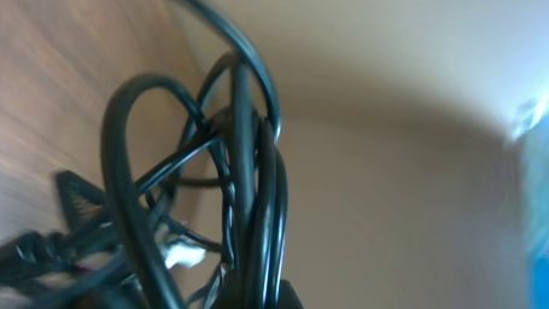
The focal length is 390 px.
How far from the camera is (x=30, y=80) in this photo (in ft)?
1.320

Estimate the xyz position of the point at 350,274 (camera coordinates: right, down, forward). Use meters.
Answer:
(0.174, 0.276, 0.899)

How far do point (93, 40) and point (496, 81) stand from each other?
702mm

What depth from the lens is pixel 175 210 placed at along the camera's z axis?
2.747 ft

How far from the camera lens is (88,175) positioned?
521mm

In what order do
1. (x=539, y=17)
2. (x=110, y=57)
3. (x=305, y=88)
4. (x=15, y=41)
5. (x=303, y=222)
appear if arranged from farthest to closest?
(x=303, y=222) → (x=305, y=88) → (x=539, y=17) → (x=110, y=57) → (x=15, y=41)

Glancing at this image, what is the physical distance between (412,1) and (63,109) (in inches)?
20.26

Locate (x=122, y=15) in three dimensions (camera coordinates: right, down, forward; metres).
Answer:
(-0.217, -0.199, 0.551)

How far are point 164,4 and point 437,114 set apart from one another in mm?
624

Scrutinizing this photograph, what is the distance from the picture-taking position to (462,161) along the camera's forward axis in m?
0.979

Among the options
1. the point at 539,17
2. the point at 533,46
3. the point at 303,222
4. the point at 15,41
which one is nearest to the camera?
the point at 15,41

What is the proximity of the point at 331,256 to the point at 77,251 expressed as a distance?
0.727 meters

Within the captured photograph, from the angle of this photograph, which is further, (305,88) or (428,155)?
(428,155)

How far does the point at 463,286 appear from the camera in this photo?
2.867 feet

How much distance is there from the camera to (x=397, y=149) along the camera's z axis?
100.4 cm

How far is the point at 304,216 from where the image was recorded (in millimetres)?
960

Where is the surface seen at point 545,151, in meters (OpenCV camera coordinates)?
(0.640, -0.007, 0.937)

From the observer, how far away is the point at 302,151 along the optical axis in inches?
40.30

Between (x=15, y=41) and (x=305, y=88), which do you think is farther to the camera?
(x=305, y=88)

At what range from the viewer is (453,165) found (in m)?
0.976

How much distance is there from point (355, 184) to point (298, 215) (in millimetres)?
161

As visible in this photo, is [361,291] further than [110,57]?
Yes

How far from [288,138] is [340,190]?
0.635 feet
